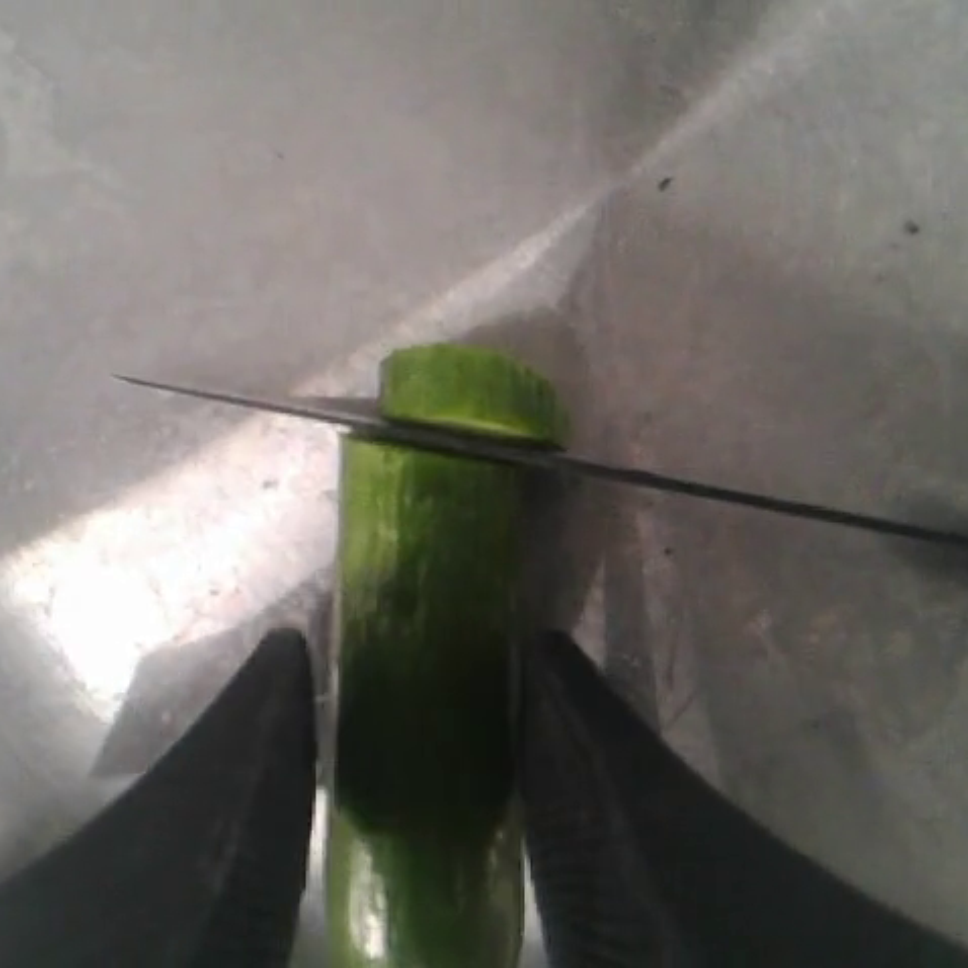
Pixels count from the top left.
1. I want to know how far the vegetable at 426,626 is from the camera.
Roughly 10.9 cm.
2. You're looking through the wrist camera. How would you move to aim straight at the vegetable at 426,626?
Right 0.1 cm; up 1.4 cm.
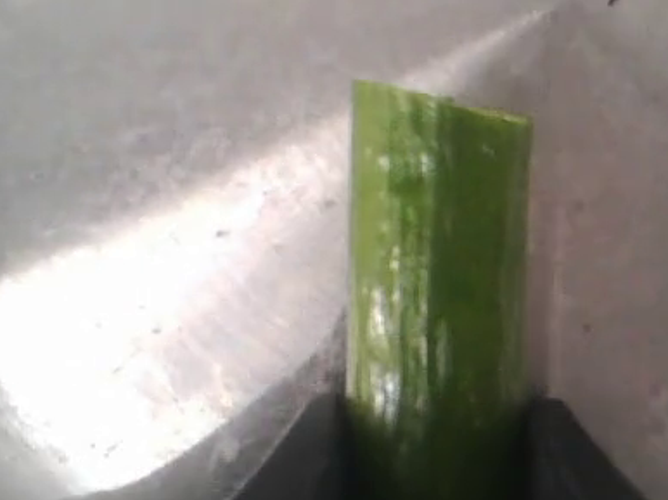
3. I want to know how far the green vegetable at 440,256 is from the camera.
Roughly 10.3 cm.
4. You're looking through the wrist camera. How would you move to aim straight at the green vegetable at 440,256?
Right 0.0 cm; up 3.3 cm.
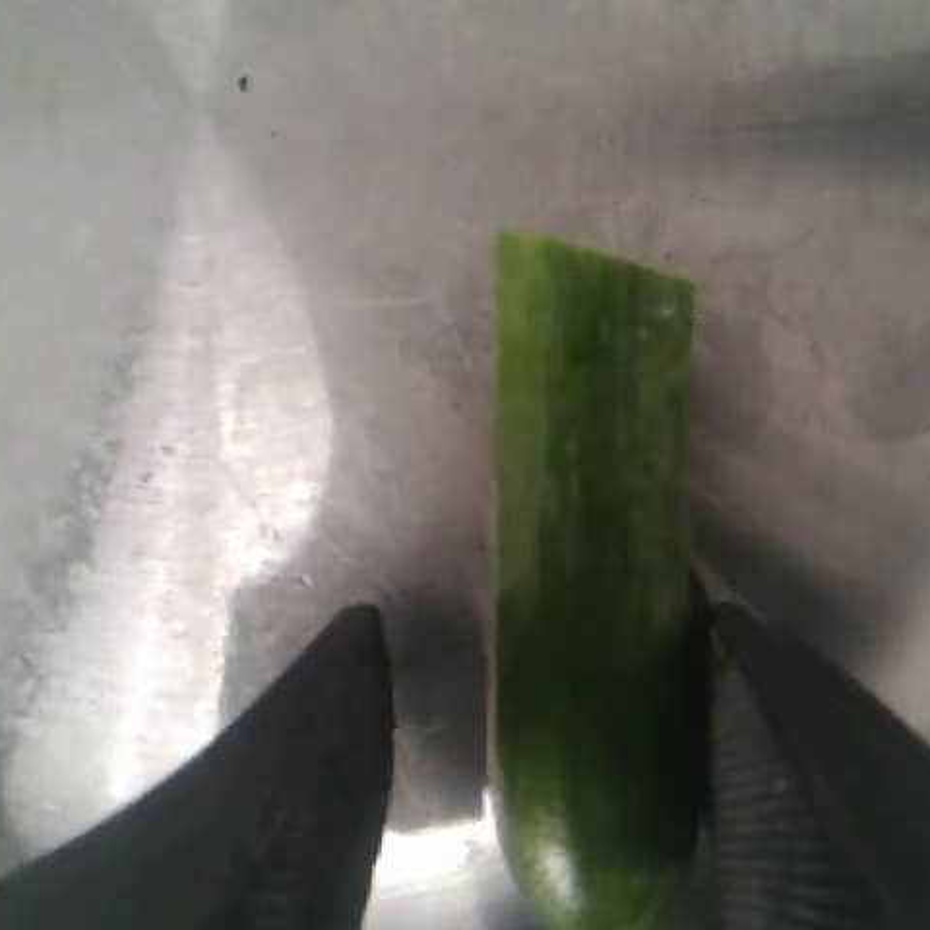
5. I want to know how far the plate at 130,390 is from the camera.
Roughly 12.5 cm.
6. You're looking through the wrist camera. How would you move to aim straight at the plate at 130,390?
Left 5.4 cm; up 3.2 cm.
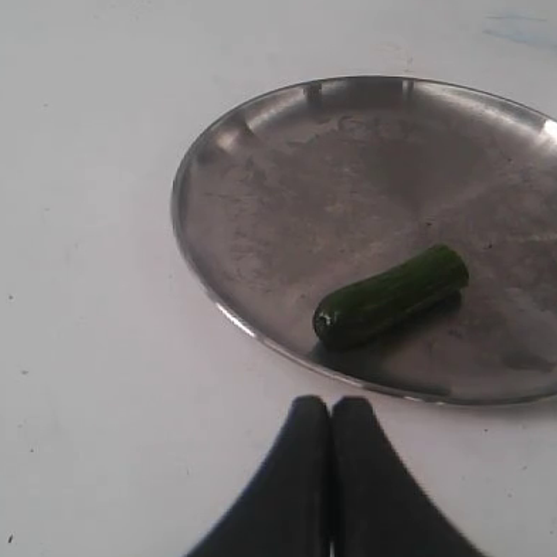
7. I want to know how far the vegetable is from the camera.
Roughly 31.3 cm.
